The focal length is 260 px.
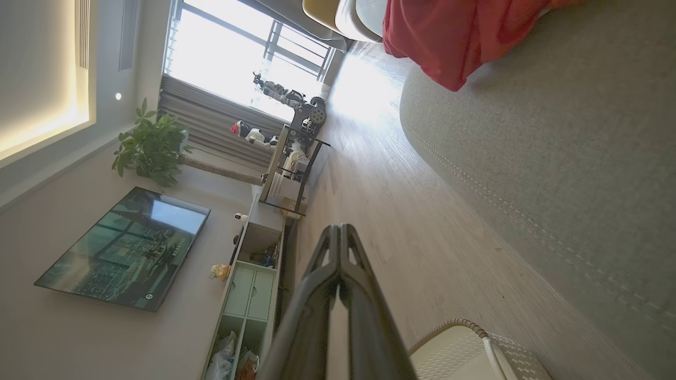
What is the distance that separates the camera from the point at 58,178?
262.1cm

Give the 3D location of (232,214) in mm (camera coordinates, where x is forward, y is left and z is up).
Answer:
(2864, 1144, -275)

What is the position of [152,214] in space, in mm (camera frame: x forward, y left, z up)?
(2481, 1760, -239)

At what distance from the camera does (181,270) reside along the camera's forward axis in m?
2.12

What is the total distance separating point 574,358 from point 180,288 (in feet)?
7.56

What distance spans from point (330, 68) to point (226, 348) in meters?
3.36

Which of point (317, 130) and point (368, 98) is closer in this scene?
point (368, 98)

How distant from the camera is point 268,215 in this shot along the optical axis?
8.212 ft

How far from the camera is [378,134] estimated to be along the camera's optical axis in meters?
1.40

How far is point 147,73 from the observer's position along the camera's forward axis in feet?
11.55

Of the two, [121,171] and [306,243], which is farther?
[121,171]

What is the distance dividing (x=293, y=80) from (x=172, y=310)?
3.12 metres

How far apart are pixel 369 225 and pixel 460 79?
0.92 m

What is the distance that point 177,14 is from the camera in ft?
11.44

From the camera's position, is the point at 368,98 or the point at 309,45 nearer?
the point at 368,98

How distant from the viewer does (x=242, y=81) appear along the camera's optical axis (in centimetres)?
378.2

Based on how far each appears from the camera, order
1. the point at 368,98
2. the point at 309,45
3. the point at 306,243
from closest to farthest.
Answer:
1. the point at 368,98
2. the point at 306,243
3. the point at 309,45

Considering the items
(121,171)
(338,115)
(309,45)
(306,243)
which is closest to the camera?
(306,243)

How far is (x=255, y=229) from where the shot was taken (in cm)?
238.1

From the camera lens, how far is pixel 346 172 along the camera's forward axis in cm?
174.1

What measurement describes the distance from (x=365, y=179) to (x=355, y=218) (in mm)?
214

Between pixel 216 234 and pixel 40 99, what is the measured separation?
2.22 metres

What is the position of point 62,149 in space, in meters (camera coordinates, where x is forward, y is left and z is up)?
(2.747, 2.979, 0.435)
